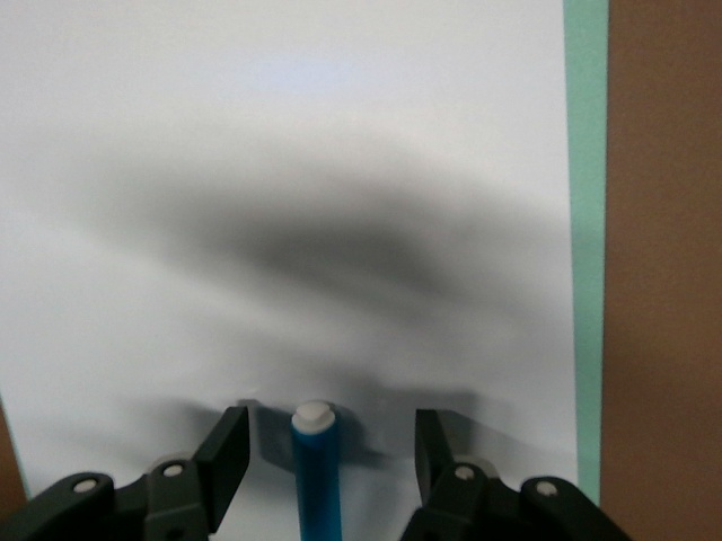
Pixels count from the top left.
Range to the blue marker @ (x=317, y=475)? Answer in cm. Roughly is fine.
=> 15 cm
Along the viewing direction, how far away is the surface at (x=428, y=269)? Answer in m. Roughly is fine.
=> 0.15 m
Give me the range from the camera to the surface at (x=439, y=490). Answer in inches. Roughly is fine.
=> 4 in
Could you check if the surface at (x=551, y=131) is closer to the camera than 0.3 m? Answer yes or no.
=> yes
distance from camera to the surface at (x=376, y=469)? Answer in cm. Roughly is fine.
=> 17 cm
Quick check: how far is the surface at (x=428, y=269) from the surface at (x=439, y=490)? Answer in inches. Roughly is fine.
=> 3 in
